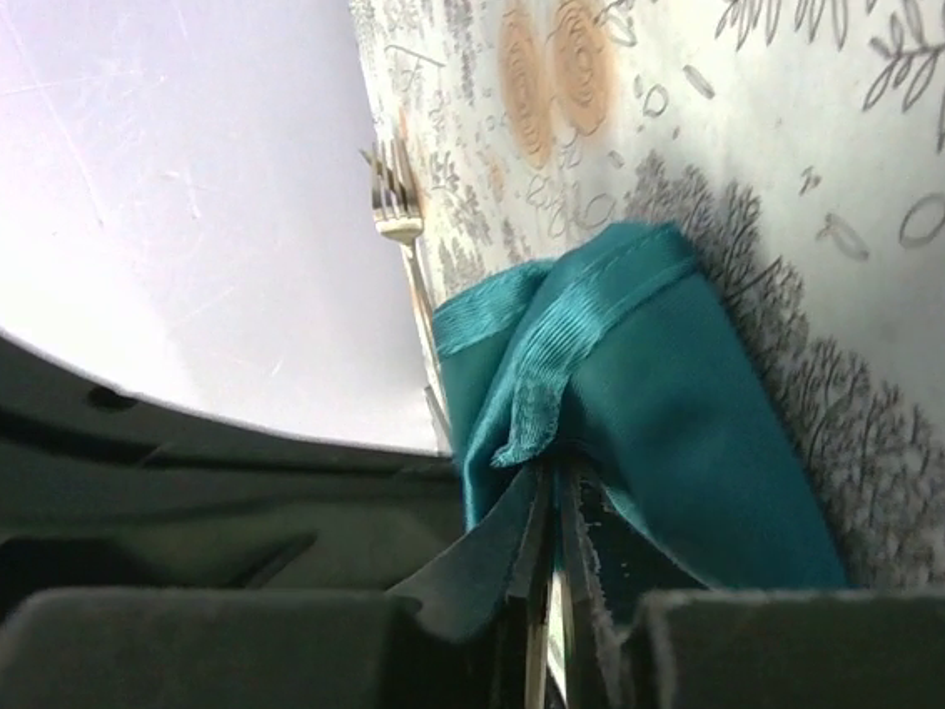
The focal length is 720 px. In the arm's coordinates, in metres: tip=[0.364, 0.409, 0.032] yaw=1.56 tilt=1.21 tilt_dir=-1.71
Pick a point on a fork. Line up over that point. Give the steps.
Fork: at (396, 196)
Spot straight below the gripper: (555, 467)
Error right in the picture ≈ -0.296 m
Error up in the picture ≈ -0.093 m (measured parallel to the ground, though from here the point appears above the landing spot)
Picture right, in the arm's axes = (cos(yaw), sin(yaw)) = (cos(1.56), sin(1.56)) = (0.011, 1.000)
Picture up, in the arm's axes = (-sin(yaw), cos(yaw)) = (-1.000, 0.011)
Move = error right × picture right + error up × picture up = -0.296 × (0.011, 1.000) + (-0.093) × (-1.000, 0.011) = (0.090, -0.297) m
Goal = tip + move = (0.364, 0.409) + (0.090, -0.297) = (0.454, 0.112) m
Distance to move = √(0.090² + (-0.297)²) = 0.310 m
Lined up to begin with (within 0.02 m)? 0.310 ≥ 0.02, so no
